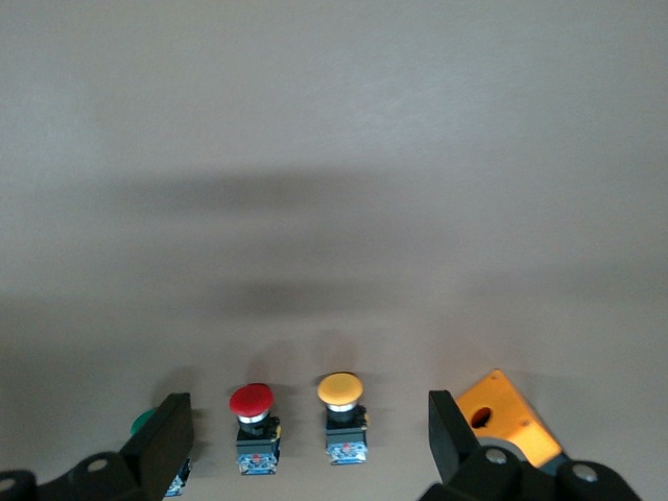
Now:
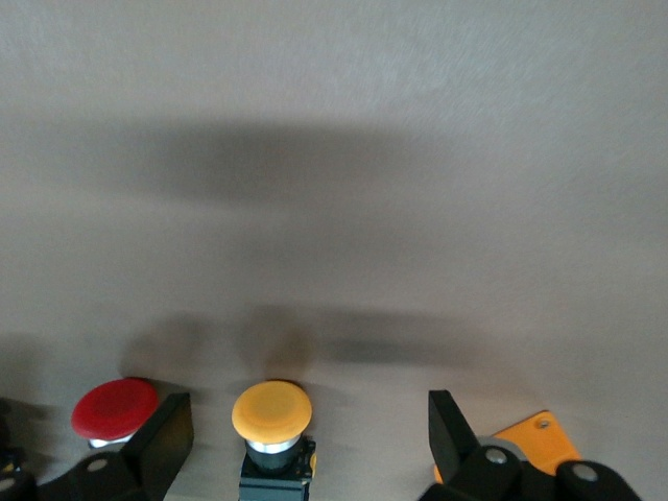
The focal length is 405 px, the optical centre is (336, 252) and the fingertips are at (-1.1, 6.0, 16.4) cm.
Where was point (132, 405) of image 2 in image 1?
[259, 397]
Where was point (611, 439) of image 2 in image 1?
[540, 384]
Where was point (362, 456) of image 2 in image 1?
[395, 413]
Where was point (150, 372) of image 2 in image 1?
[264, 378]
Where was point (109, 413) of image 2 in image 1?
[249, 403]
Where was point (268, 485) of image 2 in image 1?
[343, 432]
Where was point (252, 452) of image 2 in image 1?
[331, 413]
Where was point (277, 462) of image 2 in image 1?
[346, 418]
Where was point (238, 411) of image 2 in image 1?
[321, 390]
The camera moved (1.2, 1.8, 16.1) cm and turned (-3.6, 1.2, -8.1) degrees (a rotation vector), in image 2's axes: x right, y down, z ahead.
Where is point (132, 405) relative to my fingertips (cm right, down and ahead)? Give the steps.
Same point in image 1: (259, 397)
Lens distortion: small
With the camera's turn undone = (259, 397) rotated by (3.6, -1.2, 8.1) degrees = (234, 357)
Shift in x = 234 - 132 = 102 px
Pixels from centre = 234 - 336 = -102 px
Depth = (focal length · move right - pixels from centre · move ahead) / shift = (405 · 1.2 - (-102) · 16.1) / 102 = (486 - (-1642.2)) / 102 = 2128.2 / 102 = 20.9 cm
Right of the camera ≈ -10.7 cm
Down from the camera ≈ 8.0 cm
From the fingertips = (right, down, depth) - fingertips = (-10.7, 8.0, 20.9) - (-1.1, 6.0, 16.4) = (-9.6, 2.0, 4.5) cm
Between the fingers? no
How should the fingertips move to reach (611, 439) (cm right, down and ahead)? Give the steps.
Same point in image 1: (540, 384)
Lens distortion: small
With the camera's turn undone = (540, 384) rotated by (3.6, -1.2, 8.1) degrees = (507, 381)
Shift in x = 507 - 611 = -104 px
Pixels from centre = 507 - 336 = 171 px
Depth = (focal length · move right - pixels from centre · move ahead) / shift = (405 · 1.2 - 171 · 16.1) / (-104) = (486 - 2753.1) / (-104) = -2267.1 / (-104) = 21.8 cm
Right of the camera ≈ 15.0 cm
Down from the camera ≈ 10.2 cm
From the fingertips = (right, down, depth) - fingertips = (15.0, 10.2, 21.8) - (-1.1, 6.0, 16.4) = (16.1, 4.2, 5.4) cm
Between the fingers? no
